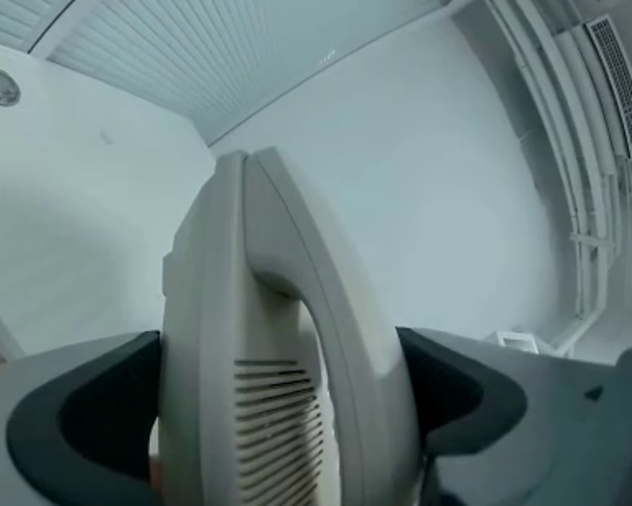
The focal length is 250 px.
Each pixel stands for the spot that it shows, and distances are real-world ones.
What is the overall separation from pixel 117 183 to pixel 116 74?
30.4 centimetres

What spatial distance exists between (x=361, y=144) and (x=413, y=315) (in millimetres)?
1253

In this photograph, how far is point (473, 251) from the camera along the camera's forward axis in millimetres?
1729

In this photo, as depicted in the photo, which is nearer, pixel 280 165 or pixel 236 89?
pixel 280 165

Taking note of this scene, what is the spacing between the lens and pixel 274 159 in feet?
0.308

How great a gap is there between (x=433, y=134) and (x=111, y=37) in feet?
5.352

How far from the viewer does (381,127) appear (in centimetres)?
130.8

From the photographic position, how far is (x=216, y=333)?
3.15 inches

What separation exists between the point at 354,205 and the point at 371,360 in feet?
4.647

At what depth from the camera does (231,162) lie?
0.317ft

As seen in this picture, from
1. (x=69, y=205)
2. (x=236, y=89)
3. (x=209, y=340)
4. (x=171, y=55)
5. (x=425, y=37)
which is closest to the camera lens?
(x=209, y=340)

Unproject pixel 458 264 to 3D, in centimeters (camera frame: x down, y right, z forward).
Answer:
(10.6, 103.8, 173.3)

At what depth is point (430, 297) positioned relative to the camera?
1768mm

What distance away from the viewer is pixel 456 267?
173.8 centimetres

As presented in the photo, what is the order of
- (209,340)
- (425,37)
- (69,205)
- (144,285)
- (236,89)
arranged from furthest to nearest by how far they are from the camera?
1. (425,37)
2. (236,89)
3. (144,285)
4. (69,205)
5. (209,340)

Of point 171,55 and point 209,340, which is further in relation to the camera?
point 171,55

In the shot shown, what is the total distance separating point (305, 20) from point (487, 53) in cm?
165.9

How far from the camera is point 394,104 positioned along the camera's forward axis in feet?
4.190

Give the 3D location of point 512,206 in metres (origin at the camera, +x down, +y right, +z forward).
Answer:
(-0.308, 1.559, 1.703)

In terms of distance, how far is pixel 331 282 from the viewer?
8.1cm

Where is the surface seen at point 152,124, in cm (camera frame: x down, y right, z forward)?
(-29.6, -38.6, 46.1)

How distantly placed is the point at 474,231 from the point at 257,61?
1758 millimetres
